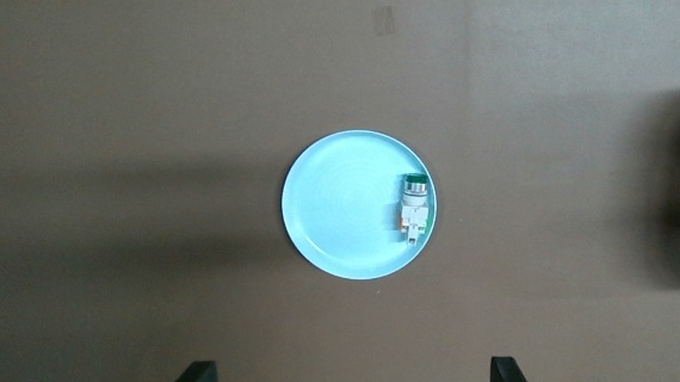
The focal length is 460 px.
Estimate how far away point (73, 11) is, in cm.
51.9
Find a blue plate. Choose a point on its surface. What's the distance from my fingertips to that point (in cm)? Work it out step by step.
Where the fingertips would meet: pixel (356, 369), depth ≈ 16.4 cm
Blue plate: pixel (342, 189), depth ≈ 56.4 cm
Forward = object depth − fingertip depth = 56.4 − 16.4 = 40.0 cm
Right of the fingertips ≈ -4.2 cm
Down from the fingertips ≈ -6.9 cm
Total distance = √(forward² + right² + down²) = √(40.0² + (-4.2)² + (-6.9)²) = 40.8 cm
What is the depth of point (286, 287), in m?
0.596
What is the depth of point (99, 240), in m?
0.582
